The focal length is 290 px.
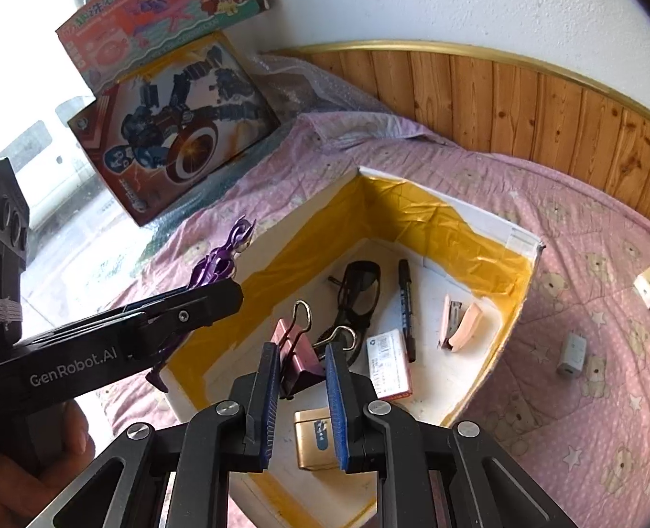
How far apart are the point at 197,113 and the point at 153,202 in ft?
0.77

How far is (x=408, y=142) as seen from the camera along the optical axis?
59.8cm

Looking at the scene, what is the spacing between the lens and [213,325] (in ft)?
0.92

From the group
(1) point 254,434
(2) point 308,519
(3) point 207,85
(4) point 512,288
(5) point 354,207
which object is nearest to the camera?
(1) point 254,434

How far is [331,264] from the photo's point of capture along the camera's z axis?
1.255 feet

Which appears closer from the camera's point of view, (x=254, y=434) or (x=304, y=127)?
(x=254, y=434)

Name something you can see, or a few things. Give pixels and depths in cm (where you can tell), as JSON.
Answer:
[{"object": "pink bear-print quilt", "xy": [590, 436]}, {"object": "pink binder clip", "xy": [293, 355], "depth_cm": 12.3}, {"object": "gold tin", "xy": [315, 439], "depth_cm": 21.1}, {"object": "black marker", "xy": [406, 312], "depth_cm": 31.6}, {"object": "small stapler", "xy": [458, 324], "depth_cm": 28.8}, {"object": "card", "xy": [391, 365], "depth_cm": 27.0}]

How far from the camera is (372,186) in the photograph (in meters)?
0.34

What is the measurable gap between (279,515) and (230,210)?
48.2 cm

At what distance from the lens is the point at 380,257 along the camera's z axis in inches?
15.19

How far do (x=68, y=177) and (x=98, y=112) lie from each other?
14.369ft

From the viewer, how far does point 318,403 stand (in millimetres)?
276

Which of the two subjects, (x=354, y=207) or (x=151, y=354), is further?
(x=354, y=207)

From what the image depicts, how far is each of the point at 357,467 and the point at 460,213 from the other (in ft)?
0.88

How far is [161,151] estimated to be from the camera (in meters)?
0.56

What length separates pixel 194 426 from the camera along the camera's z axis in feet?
0.21

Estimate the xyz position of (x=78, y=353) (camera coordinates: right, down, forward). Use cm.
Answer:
(-7.5, 2.7, 6.4)

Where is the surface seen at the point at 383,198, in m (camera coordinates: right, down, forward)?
(0.070, -0.078, 0.344)
